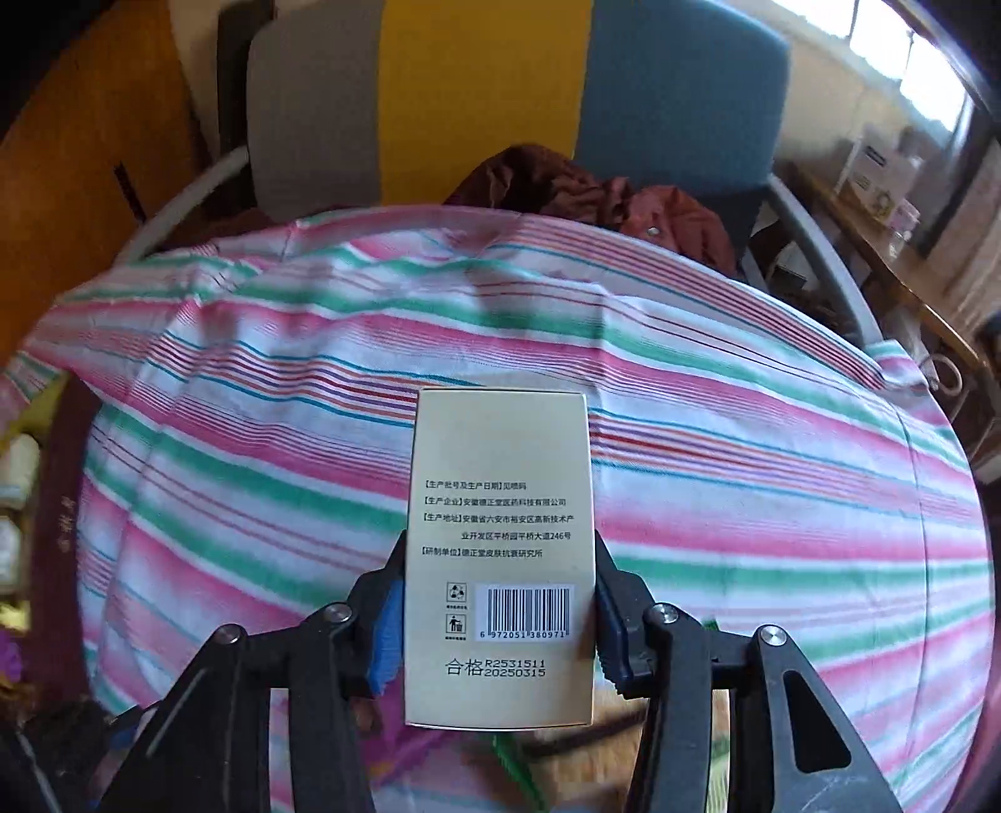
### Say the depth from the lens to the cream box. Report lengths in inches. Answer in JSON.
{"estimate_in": 3.4}

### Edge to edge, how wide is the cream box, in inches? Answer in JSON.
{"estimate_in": 1.8}

